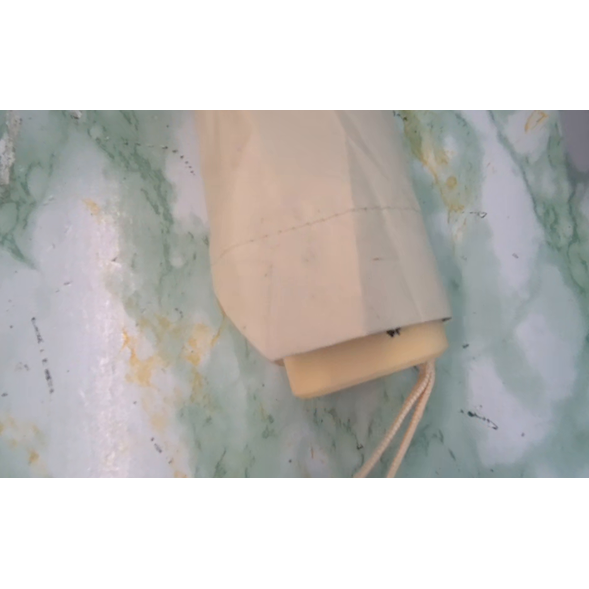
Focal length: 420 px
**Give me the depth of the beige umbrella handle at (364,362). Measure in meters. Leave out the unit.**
0.120

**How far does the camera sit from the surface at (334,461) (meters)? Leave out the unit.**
0.152

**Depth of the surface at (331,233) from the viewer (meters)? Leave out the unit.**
0.118

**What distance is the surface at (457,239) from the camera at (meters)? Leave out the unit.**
0.166

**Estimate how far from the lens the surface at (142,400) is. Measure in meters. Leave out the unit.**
0.157

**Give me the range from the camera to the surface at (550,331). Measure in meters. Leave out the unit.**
0.159

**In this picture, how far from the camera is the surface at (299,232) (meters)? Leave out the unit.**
0.120

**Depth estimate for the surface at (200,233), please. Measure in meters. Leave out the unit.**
0.168

